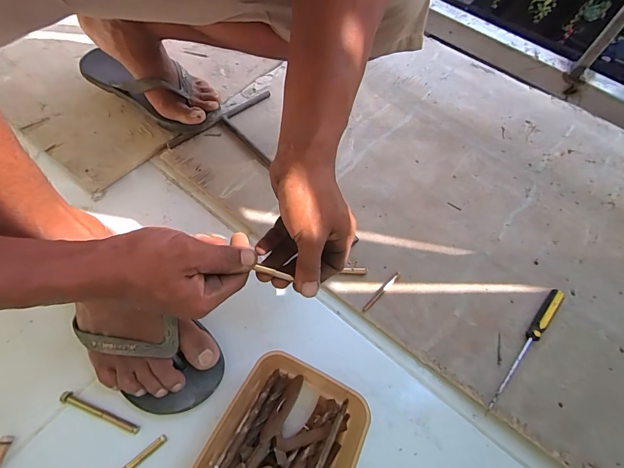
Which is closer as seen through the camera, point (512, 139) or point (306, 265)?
point (306, 265)

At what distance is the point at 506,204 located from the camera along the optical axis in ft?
1.651

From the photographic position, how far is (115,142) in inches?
20.45

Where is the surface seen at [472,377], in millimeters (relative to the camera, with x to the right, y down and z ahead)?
(184, 165, 380)

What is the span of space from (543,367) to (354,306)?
0.231 meters

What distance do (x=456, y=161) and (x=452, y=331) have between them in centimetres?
28.1

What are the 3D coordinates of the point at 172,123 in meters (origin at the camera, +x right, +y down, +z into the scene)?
(-0.217, -0.172, 0.517)

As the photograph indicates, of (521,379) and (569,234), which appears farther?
(569,234)

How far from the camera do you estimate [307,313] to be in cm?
41.9

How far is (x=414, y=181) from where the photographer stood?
0.514 meters

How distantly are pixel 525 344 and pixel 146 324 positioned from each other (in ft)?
1.423

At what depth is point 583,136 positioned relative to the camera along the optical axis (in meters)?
0.589

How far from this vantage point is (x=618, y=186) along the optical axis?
0.541 metres

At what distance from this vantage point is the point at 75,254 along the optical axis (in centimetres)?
23.2

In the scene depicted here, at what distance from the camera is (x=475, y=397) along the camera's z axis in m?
0.373

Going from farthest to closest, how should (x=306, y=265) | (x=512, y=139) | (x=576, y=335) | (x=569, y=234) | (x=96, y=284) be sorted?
(x=512, y=139), (x=569, y=234), (x=576, y=335), (x=306, y=265), (x=96, y=284)

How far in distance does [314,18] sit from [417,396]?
392 millimetres

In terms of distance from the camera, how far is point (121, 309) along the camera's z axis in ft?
1.100

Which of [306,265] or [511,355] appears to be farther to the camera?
[511,355]

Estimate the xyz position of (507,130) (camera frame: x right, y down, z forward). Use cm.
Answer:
(34.5, -18.3, 58.6)

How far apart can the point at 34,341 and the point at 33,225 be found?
7.95 inches

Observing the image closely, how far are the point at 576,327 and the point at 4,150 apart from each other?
0.605m

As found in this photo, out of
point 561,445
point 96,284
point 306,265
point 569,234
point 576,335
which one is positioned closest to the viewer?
point 96,284
